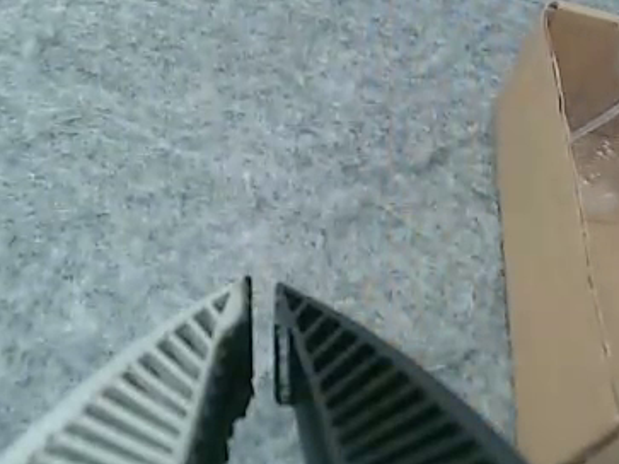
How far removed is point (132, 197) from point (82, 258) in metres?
0.03

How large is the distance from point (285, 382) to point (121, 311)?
0.12m

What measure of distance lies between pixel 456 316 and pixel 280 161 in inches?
3.44

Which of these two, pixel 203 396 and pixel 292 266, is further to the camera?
pixel 292 266

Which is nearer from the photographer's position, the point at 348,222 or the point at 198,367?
the point at 198,367

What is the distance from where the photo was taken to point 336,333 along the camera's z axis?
0.12m

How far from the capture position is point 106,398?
99 millimetres

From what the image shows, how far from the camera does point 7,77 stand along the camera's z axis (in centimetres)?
28.2

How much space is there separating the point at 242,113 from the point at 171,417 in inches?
8.55

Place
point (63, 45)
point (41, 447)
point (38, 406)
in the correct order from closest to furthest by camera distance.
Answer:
point (41, 447)
point (38, 406)
point (63, 45)

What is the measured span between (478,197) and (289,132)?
0.262 feet

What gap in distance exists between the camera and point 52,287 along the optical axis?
0.24m

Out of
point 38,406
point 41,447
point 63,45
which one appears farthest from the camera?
point 63,45

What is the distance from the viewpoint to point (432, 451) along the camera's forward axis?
90 mm

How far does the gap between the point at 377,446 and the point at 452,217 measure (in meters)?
0.21

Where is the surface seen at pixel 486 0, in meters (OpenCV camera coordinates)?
(0.090, -0.117, 0.381)

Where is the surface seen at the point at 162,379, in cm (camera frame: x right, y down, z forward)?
(-1.9, 1.9, 10.4)

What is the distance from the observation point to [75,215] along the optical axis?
252 mm

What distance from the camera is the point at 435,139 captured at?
320 millimetres

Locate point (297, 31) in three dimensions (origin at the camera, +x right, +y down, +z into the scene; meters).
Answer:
(-0.005, -0.090, 0.340)

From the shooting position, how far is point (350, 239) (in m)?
0.28

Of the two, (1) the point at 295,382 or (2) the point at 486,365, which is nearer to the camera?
(1) the point at 295,382

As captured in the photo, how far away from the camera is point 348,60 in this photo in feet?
1.11
